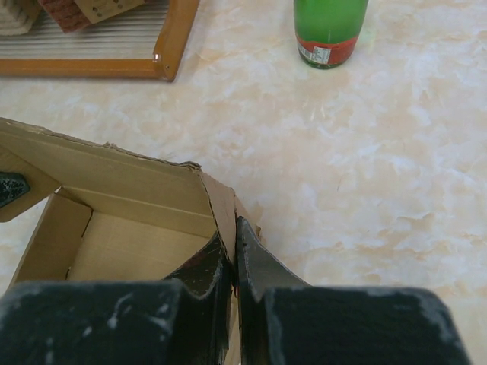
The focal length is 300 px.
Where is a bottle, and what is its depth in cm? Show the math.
Location: (327, 24)
Opposite edges: (296, 34), (358, 34)
Apparent span = 358 - 296 = 62 px
Real span ~ 6.0 cm
Distance from the camera = focal length * real span / apparent span = 300 * 6.0 / 62 = 29.0 cm
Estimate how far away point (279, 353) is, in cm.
3.1
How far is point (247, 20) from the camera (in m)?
0.38
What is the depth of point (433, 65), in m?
0.31
